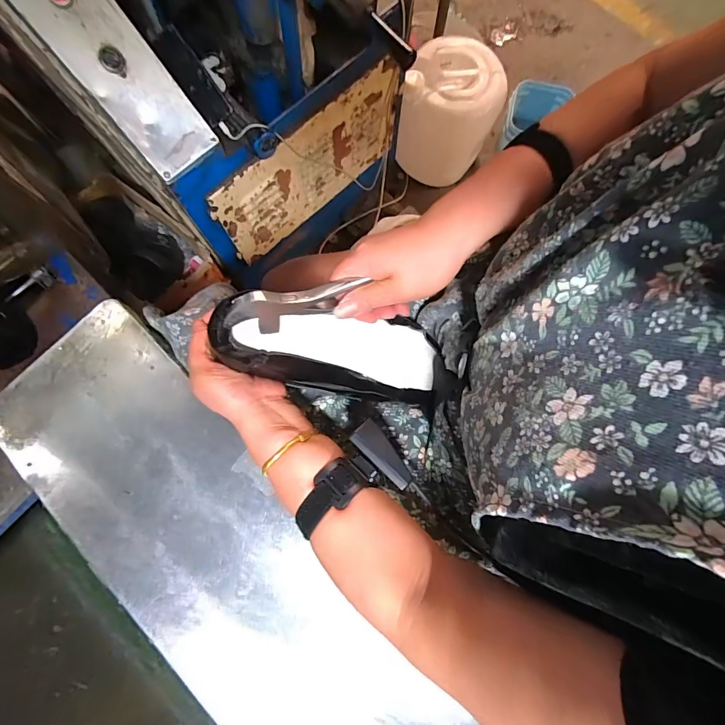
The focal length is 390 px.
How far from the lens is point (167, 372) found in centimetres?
50.3

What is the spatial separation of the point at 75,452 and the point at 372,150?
1.023m

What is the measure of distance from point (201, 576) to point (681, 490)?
1.578 ft

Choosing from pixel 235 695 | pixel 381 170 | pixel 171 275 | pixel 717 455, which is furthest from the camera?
pixel 381 170

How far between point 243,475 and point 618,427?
0.414 meters

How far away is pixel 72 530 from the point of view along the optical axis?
0.457 metres

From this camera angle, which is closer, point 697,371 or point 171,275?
point 697,371

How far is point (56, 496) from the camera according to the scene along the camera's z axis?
464 mm

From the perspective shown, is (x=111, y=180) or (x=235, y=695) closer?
(x=235, y=695)

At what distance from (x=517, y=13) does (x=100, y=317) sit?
209.7 centimetres

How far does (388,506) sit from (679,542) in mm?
218

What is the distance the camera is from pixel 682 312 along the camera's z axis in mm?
160

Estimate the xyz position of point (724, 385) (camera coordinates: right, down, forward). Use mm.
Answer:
(130, 8, 140)

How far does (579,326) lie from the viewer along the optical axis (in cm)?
20.6

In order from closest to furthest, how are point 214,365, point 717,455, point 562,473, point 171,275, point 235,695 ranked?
point 717,455, point 562,473, point 214,365, point 235,695, point 171,275

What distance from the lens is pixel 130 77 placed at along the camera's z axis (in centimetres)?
64.1

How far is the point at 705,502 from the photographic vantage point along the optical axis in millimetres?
135

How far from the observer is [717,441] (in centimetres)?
13.7

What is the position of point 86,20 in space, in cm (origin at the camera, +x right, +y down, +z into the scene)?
(-42.4, -52.4, 59.5)

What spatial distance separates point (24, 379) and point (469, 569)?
22.48 inches

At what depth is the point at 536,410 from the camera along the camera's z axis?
215mm

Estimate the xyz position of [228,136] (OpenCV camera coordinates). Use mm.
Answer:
(-269, -453, 779)

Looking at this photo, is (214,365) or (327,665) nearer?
(214,365)
